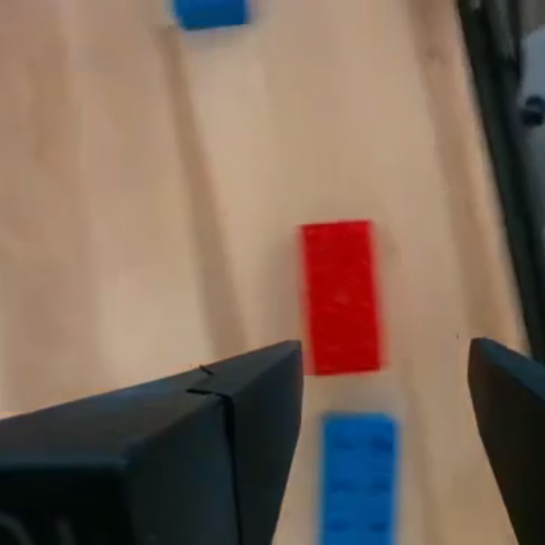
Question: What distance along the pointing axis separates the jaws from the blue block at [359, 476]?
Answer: 6.4 cm.

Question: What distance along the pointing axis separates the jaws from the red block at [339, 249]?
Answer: 10.4 cm.

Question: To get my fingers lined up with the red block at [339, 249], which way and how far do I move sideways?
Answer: 1.2 cm to the left.

